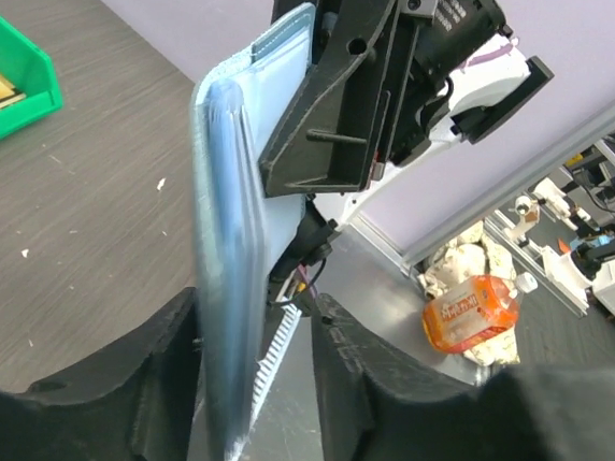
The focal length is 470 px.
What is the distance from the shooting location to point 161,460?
80mm

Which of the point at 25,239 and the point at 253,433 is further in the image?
the point at 253,433

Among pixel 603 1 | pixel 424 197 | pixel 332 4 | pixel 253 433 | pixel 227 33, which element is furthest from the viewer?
pixel 424 197

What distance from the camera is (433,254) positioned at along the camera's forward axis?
0.980 m

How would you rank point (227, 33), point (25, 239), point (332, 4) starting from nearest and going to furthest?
1. point (332, 4)
2. point (25, 239)
3. point (227, 33)

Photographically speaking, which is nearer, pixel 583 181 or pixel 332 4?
pixel 332 4

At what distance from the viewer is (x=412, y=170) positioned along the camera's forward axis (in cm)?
89.7

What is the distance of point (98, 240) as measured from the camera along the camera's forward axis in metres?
0.552

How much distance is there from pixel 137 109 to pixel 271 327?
16.28 inches

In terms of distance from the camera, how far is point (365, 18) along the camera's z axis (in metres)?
0.200

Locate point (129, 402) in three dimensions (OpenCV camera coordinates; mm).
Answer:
(-25, 24, 62)

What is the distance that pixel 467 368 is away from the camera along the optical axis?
2.981 feet

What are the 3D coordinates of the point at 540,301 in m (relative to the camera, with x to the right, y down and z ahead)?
(1.784, 0.549, 3.747)

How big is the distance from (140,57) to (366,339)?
0.861 metres

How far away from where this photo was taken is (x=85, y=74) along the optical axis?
70.8 centimetres

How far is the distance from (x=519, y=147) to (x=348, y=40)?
717 millimetres

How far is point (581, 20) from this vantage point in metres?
0.709

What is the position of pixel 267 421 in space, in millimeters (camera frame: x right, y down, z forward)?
(-50, 233, 559)

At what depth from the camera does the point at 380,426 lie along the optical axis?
2.39 inches

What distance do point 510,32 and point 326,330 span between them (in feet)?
1.633

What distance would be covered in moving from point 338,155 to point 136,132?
1.876ft

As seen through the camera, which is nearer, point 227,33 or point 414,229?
point 227,33

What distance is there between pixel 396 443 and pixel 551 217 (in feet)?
5.185
